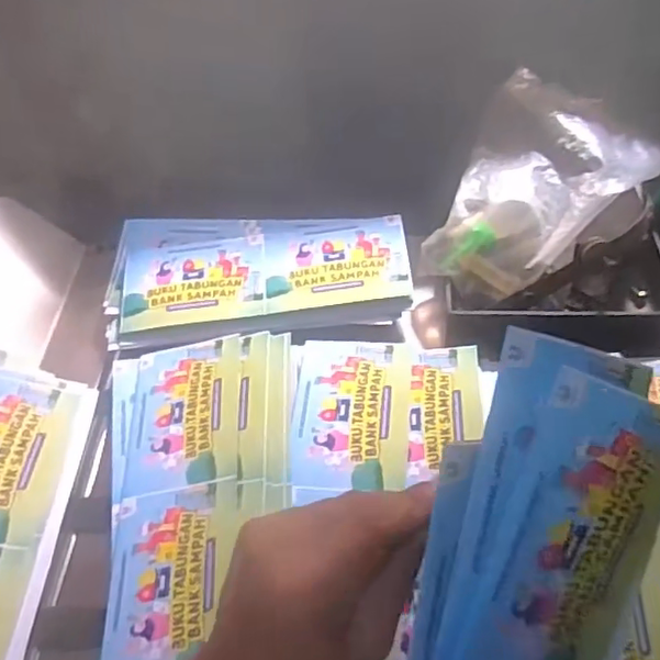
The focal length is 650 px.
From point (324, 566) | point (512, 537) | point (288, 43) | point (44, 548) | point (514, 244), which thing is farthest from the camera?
point (288, 43)

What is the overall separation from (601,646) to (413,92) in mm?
633

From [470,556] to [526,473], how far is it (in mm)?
44

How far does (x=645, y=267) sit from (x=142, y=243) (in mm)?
553

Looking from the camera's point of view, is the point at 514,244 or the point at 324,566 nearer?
the point at 324,566

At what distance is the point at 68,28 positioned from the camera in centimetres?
80.1

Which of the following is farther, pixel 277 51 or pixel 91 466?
pixel 277 51

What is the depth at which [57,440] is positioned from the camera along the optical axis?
63.0 cm

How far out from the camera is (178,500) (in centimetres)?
56.5

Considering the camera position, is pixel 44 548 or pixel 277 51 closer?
pixel 44 548

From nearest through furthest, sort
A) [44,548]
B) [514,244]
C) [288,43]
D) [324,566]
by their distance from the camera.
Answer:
[324,566] < [44,548] < [514,244] < [288,43]

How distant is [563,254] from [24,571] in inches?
22.49

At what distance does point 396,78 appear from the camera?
2.516ft

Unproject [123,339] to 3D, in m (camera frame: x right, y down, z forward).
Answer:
(-0.217, 0.010, 0.689)

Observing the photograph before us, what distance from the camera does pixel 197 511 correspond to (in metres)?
0.553

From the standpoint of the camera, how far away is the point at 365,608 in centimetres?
27.9

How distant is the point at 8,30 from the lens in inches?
31.60

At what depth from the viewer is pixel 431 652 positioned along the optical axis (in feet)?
0.940

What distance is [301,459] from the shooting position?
572mm

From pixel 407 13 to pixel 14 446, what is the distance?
613 millimetres

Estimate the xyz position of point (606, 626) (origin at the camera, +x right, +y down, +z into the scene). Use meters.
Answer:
(0.145, 0.155, 0.338)

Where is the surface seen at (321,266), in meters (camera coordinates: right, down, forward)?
(-0.009, -0.069, 0.692)

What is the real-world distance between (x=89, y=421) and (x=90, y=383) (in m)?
0.044
